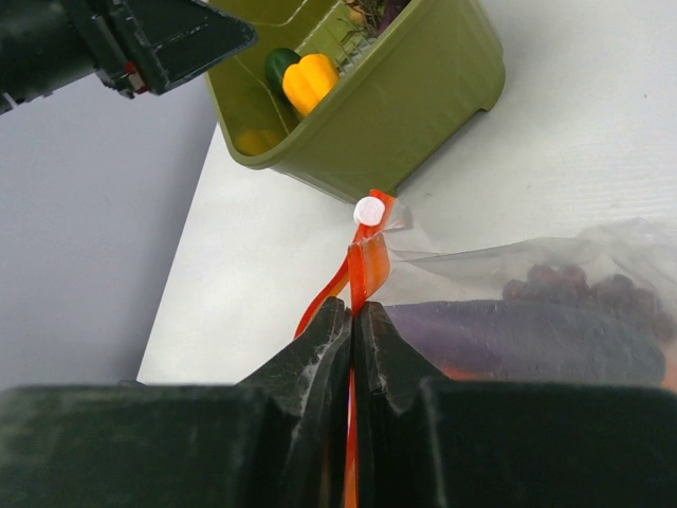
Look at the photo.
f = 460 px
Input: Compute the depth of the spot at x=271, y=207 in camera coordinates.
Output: The camera is 67.0cm from the spot at x=271, y=207.
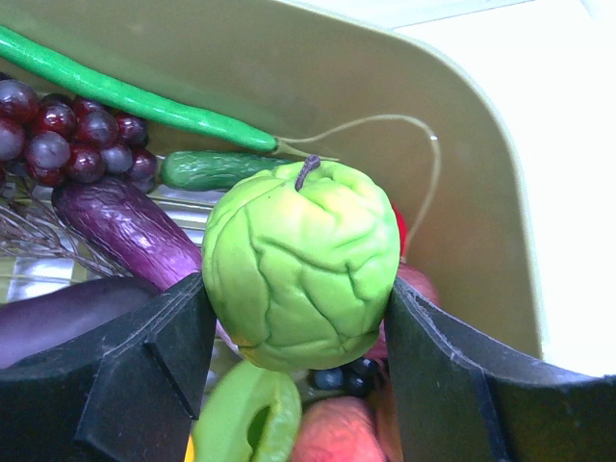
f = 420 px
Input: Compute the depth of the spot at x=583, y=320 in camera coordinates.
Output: The camera is 41.8cm from the spot at x=583, y=320.
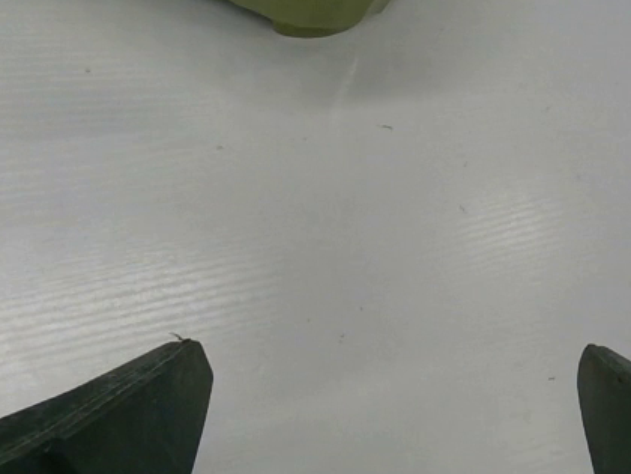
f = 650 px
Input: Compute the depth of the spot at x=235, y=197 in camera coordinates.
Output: The camera is 33.8cm from the spot at x=235, y=197.
